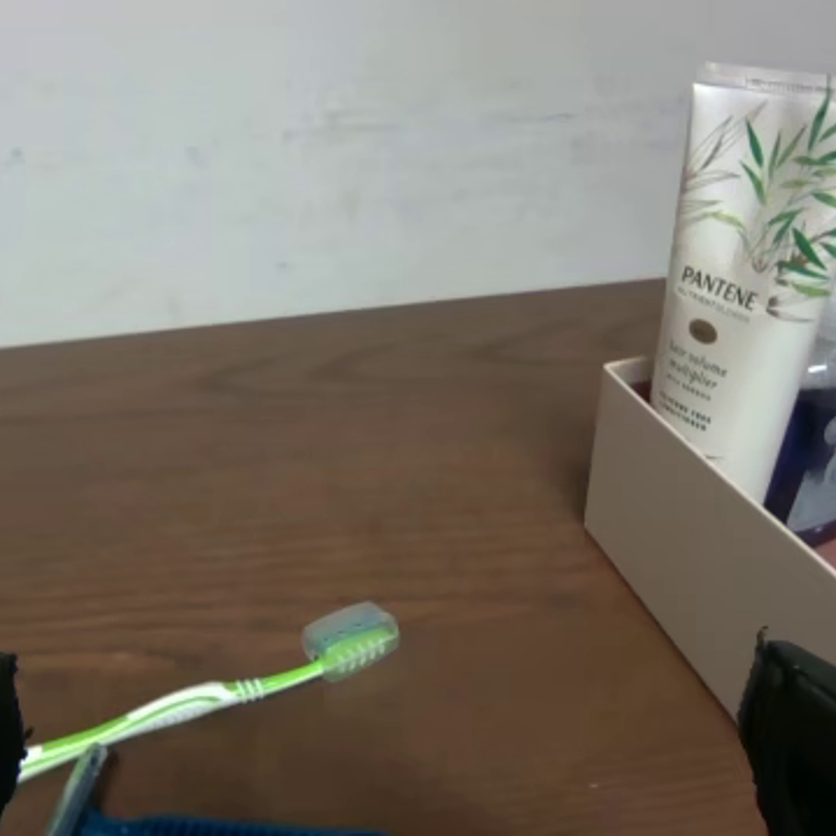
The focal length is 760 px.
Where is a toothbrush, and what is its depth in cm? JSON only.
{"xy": [352, 636], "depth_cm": 31.8}
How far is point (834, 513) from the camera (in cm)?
34.3
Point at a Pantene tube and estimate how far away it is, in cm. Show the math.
Position in the image: (788, 133)
Edge pixels: (680, 431), (804, 75)
Span in pixels = √((804 - 680)² + (431 - 75)²) = 377 px
Actual span ≈ 12.9 cm
Distance = focal length · actual span / span in pixels = 760 · 12.9 / 377 = 26.0 cm
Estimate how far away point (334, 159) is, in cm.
56.5
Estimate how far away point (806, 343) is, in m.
0.27
